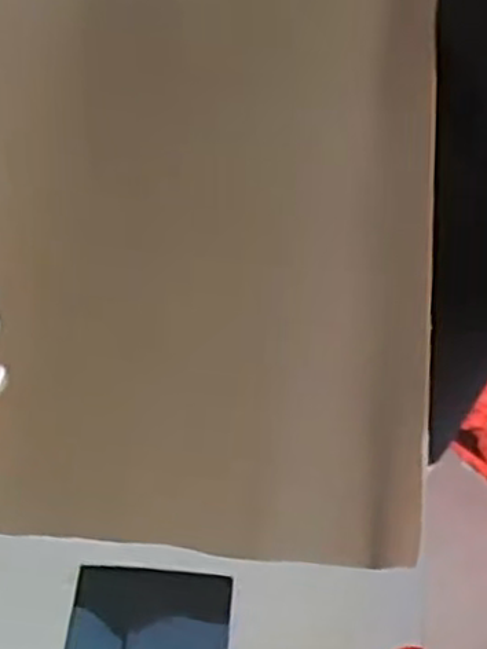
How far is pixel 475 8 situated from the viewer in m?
0.527

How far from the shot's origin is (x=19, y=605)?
13.65 inches

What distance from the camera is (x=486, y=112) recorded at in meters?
0.539

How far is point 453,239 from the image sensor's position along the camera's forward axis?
0.560 metres

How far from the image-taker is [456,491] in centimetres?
83.0

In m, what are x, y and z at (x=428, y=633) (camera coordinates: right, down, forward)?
(0.158, 0.262, 0.767)

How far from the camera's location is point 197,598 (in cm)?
34.9

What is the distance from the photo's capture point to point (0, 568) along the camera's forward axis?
35.4cm

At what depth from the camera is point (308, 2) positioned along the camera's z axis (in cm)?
69.0

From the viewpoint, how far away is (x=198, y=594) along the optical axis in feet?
1.150

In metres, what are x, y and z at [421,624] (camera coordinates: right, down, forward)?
(0.152, 0.256, 0.771)
